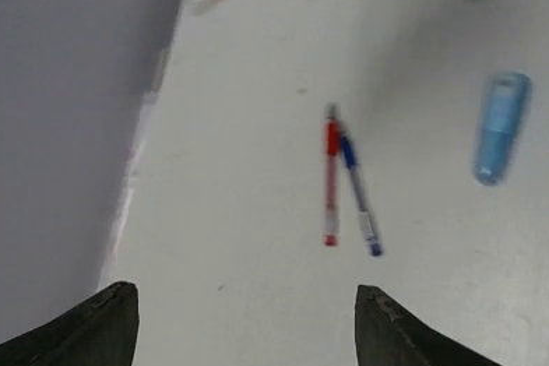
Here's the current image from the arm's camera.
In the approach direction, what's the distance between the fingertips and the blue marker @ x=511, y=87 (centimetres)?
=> 25.5 cm.
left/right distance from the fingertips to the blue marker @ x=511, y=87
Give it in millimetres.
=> My estimate is 185 mm right.
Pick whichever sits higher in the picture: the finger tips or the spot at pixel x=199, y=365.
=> The finger tips are higher in the picture.
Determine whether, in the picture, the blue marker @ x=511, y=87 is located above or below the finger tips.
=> The blue marker @ x=511, y=87 appears above the finger tips in the picture.
